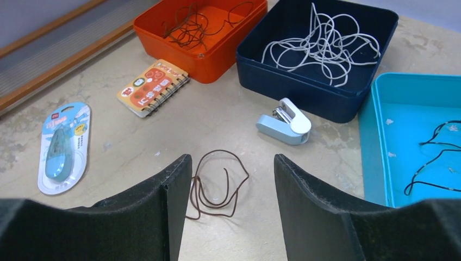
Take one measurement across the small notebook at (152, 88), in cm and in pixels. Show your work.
Actual size ≈ 10.6 cm
Opposite edges: (129, 108), (178, 67)
Apparent size = sqrt((178 - 129)^2 + (108 - 67)^2) = 64 px
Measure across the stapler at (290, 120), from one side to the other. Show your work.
Actual size ≈ 4.7 cm
Opposite edges: (274, 137), (300, 111)
Apparent size = sqrt((300 - 274)^2 + (137 - 111)^2) = 37 px
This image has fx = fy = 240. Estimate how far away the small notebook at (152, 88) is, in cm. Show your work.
Distance = focal length * actual size / apparent size = 240 * 10.6 / 64 = 39.8 cm
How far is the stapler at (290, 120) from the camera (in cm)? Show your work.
Distance = focal length * actual size / apparent size = 240 * 4.7 / 37 = 30.5 cm
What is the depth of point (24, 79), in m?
0.445
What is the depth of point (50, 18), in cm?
53.0
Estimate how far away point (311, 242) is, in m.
0.078
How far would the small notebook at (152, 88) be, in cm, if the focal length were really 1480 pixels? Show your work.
Distance = focal length * actual size / apparent size = 1480 * 10.6 / 64 = 245.1 cm
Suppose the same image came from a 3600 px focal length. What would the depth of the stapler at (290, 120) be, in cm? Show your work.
Distance = focal length * actual size / apparent size = 3600 * 4.7 / 37 = 457.3 cm
